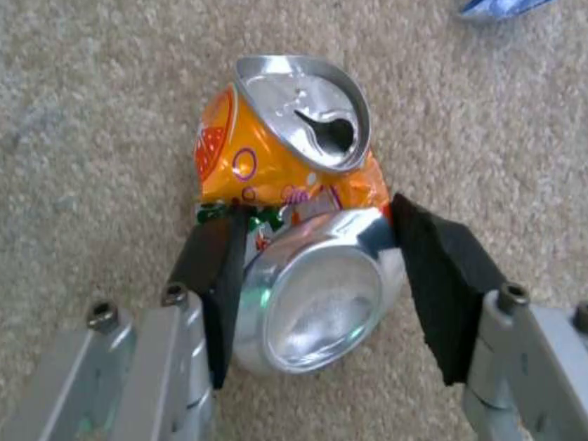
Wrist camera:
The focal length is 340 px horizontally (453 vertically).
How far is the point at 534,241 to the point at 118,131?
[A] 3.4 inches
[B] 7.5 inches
B
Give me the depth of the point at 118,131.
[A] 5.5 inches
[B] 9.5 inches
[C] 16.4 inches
A
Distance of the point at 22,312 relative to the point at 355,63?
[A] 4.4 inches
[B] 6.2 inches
B
